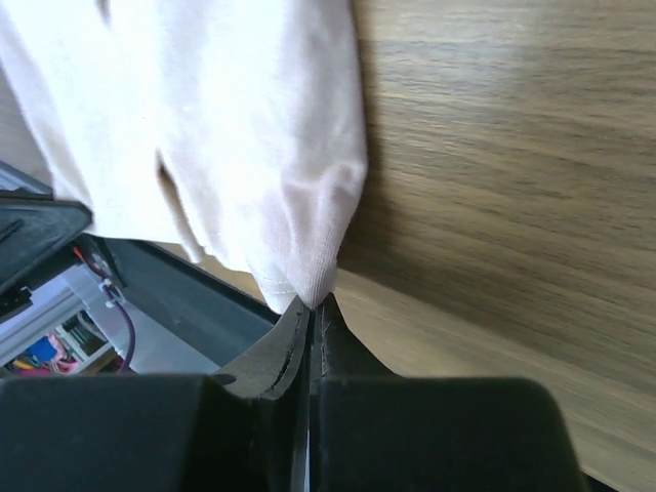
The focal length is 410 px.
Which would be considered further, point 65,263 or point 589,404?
point 65,263

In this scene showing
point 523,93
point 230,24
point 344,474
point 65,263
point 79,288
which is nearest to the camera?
point 344,474

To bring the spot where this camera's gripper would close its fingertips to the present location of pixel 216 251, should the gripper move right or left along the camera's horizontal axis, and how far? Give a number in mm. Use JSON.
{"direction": "left", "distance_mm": 49}

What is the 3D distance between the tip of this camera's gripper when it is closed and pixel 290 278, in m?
0.015

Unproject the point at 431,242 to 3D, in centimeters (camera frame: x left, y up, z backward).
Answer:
(-3.2, 0.2, -12.8)

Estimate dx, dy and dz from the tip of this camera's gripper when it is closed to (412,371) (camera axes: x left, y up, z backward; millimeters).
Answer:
(-43, -36, -35)

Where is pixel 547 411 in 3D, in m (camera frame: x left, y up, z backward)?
(-0.017, -0.013, -0.032)

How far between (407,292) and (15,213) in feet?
0.759

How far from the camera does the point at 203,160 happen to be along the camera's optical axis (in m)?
0.166

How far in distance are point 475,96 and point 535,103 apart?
0.013 metres

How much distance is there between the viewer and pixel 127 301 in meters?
0.481

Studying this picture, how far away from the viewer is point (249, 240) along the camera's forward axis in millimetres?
165

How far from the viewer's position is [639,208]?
0.274ft

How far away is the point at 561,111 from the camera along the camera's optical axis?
0.268ft

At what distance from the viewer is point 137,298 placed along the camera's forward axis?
0.435m

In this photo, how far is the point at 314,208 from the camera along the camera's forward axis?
0.132 meters

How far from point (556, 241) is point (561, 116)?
32 mm

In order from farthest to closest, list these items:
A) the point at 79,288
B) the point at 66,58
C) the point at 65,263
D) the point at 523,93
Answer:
the point at 79,288
the point at 65,263
the point at 66,58
the point at 523,93

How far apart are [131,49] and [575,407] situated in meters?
0.201

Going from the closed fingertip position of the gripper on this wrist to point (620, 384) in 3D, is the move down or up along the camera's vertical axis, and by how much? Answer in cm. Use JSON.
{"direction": "down", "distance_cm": 2.0}

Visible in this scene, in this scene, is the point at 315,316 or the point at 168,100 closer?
the point at 315,316

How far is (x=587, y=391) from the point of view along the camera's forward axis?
12.4 cm

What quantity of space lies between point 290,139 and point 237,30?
34 millimetres

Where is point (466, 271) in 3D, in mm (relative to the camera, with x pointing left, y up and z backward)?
(-42, -7, -125)

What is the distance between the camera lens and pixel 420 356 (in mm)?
172

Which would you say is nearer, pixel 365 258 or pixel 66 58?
pixel 365 258

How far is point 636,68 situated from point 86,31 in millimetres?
194
